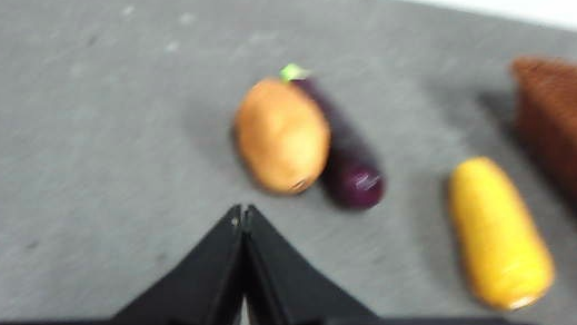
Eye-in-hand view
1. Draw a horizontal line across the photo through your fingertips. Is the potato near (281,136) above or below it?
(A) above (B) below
A
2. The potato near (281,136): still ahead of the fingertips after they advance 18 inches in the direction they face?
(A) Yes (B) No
B
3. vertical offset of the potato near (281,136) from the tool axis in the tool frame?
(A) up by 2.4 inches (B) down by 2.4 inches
B
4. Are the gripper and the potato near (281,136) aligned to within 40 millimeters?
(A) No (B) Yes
A
